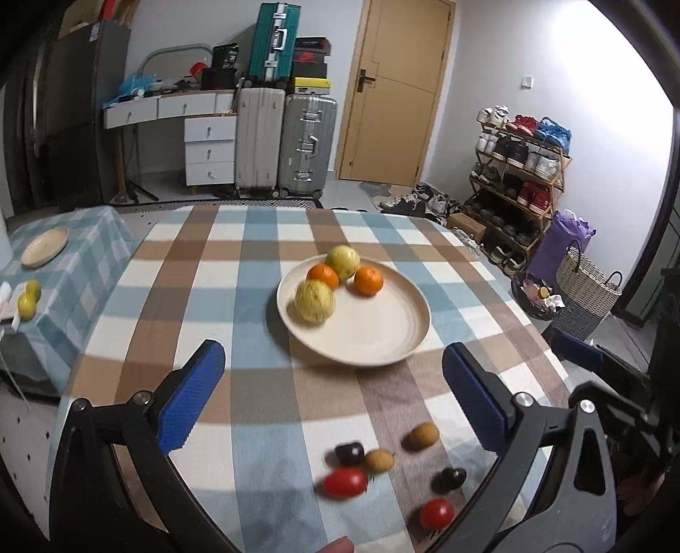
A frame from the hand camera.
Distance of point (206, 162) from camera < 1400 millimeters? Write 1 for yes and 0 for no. 0
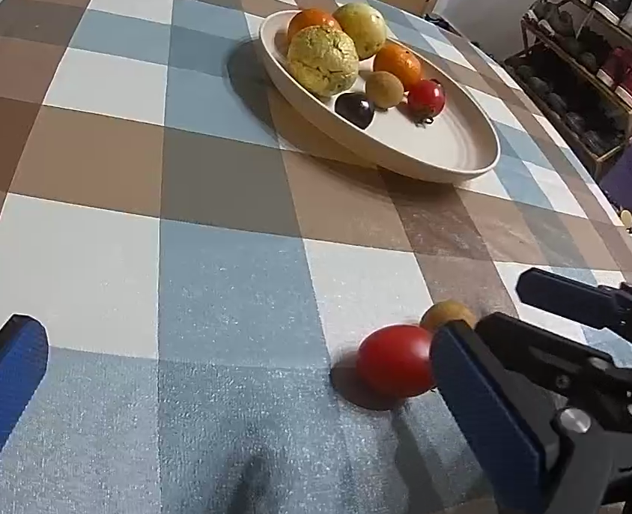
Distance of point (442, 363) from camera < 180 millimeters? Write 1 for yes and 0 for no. 1
